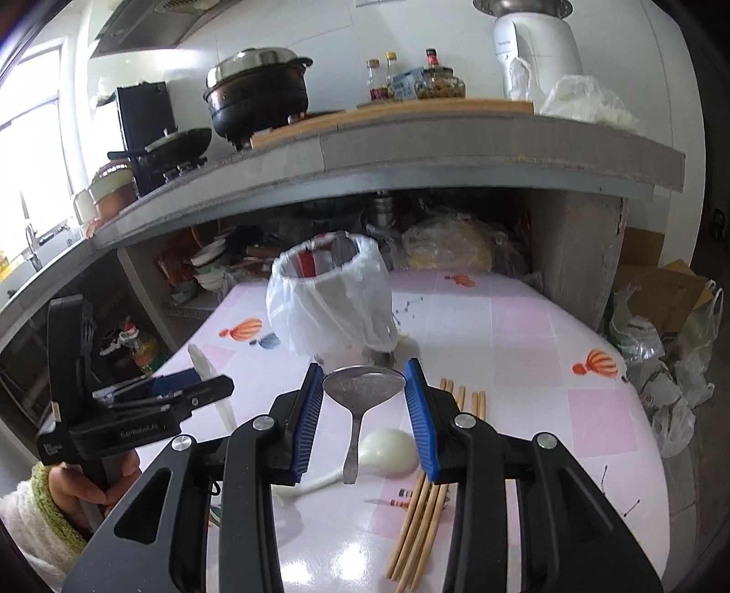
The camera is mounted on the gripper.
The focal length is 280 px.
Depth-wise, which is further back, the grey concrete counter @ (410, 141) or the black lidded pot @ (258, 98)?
black lidded pot

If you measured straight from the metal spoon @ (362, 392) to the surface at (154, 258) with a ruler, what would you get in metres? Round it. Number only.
1.20

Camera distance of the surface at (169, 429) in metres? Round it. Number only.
0.13

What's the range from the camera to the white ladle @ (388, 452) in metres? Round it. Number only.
0.25

